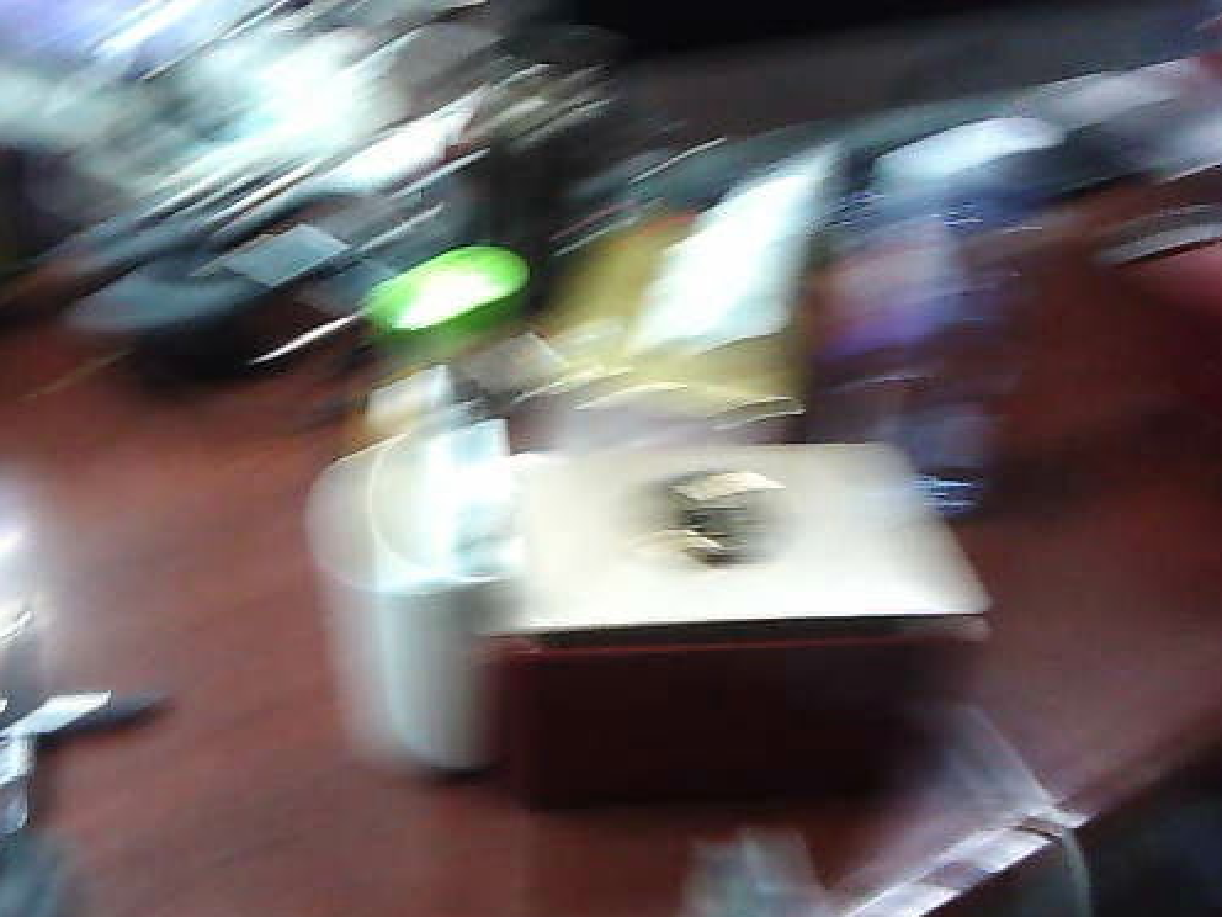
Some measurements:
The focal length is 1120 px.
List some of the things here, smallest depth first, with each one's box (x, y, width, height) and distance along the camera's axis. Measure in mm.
- white cup: [308, 436, 207, 333], 369 mm
- small metallic object: [665, 471, 118, 93], 387 mm
- clear plastic object: [808, 190, 210, 325], 480 mm
- green bottle cap: [362, 247, 168, 110], 547 mm

